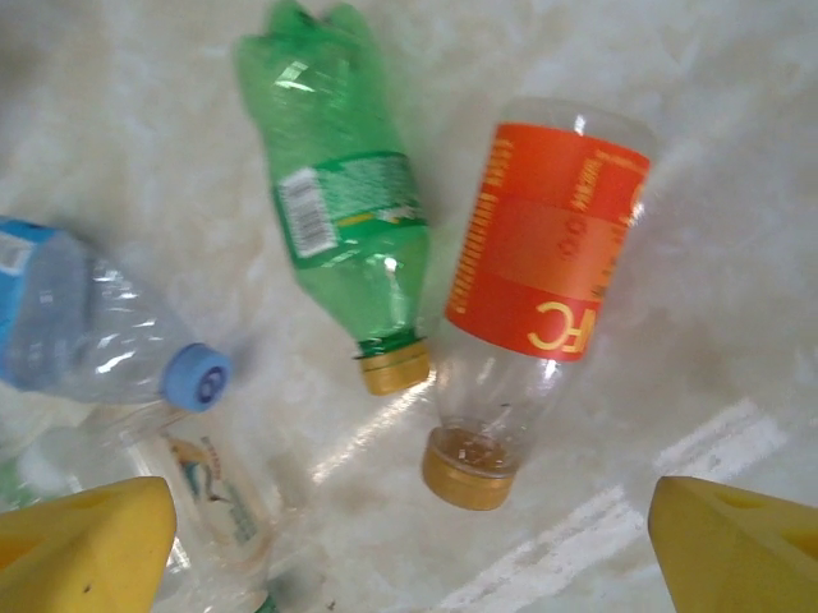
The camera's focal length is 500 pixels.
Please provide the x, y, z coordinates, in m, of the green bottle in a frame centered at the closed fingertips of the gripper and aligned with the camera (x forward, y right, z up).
0.099, -0.038, 0.126
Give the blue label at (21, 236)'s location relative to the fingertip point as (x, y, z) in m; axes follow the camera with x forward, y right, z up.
0.167, -0.204, 0.075
